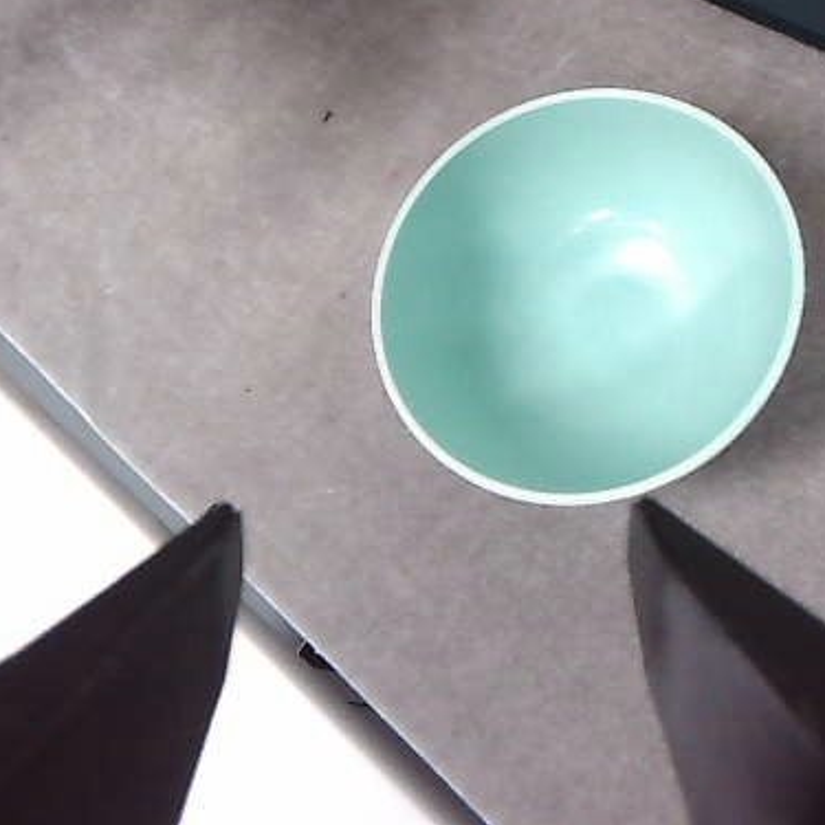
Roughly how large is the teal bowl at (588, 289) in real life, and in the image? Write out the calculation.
True size ≈ 12.0 cm
Edges: (375, 297), (801, 297)
Apparent size = 801 - 375 = 426 px
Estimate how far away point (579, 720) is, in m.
0.29
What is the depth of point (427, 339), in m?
0.31
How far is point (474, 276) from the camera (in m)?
0.33
